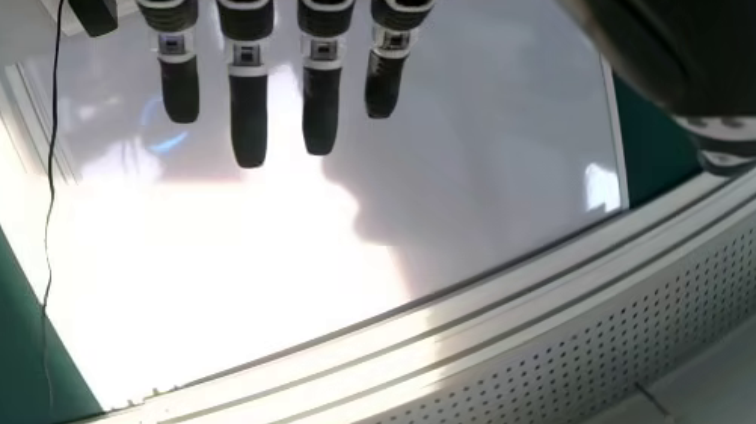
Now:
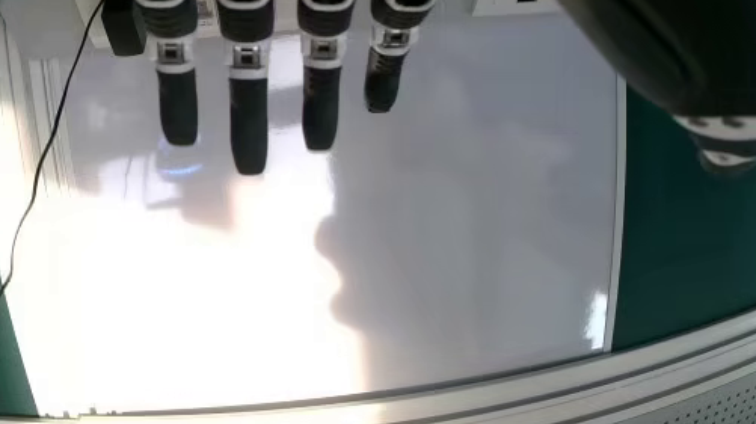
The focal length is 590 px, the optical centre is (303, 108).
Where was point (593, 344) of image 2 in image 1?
[607, 208]
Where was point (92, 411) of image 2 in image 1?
[155, 391]
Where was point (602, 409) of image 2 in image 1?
[634, 265]
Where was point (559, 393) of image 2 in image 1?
[590, 258]
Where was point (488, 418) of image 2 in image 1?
[530, 298]
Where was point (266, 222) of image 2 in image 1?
[275, 162]
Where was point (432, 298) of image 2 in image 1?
[450, 195]
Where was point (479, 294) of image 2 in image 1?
[493, 182]
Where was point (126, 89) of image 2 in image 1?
[107, 69]
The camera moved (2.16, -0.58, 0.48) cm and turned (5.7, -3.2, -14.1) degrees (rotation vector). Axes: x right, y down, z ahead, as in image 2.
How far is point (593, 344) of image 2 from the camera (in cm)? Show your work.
Match in image 1: (607, 208)
Lens distortion: too large to triangulate
Estimated depth: about 63.0 cm
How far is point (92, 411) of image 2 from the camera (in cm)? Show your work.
Match in image 1: (155, 391)
Lens distortion: too large to triangulate
Estimated depth: about 59.5 cm
